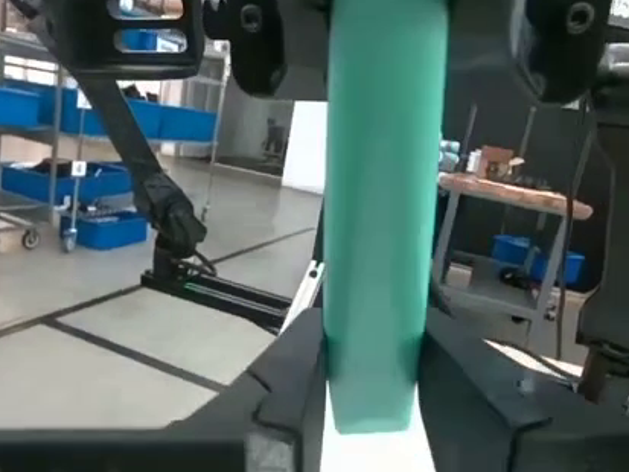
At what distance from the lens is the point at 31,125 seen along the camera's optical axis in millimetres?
3296

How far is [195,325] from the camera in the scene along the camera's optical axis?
2672 mm

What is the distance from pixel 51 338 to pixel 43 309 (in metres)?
0.336

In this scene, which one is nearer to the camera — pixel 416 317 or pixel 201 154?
pixel 416 317

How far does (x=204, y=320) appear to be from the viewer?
9.051ft

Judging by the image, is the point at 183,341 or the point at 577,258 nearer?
the point at 183,341

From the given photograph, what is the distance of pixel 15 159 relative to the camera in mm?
3794

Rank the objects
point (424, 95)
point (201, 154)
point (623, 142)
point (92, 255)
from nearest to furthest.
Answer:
1. point (424, 95)
2. point (623, 142)
3. point (92, 255)
4. point (201, 154)

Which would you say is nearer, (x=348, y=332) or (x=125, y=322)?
(x=348, y=332)

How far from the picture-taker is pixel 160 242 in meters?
0.748

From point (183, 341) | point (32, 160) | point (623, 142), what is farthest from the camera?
point (32, 160)

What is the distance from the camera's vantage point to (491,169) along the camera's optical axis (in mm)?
2972

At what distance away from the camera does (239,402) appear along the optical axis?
0.064 meters

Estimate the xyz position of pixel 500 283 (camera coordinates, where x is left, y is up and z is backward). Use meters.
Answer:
(-1.200, -0.310, -3.159)

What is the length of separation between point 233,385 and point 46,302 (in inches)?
115.64

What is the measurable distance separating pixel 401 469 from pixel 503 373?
0.394 meters

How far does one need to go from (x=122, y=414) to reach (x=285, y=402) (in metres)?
1.985

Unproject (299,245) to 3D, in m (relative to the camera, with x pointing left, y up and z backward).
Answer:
(0.136, -0.090, -4.457)

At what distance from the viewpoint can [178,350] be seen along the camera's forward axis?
2350 millimetres

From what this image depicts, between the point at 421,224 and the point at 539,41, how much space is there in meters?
0.048

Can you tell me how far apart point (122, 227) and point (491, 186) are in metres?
2.676

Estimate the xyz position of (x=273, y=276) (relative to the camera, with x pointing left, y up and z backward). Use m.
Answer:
(0.292, -0.288, -3.512)

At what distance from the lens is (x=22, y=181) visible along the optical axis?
3576mm
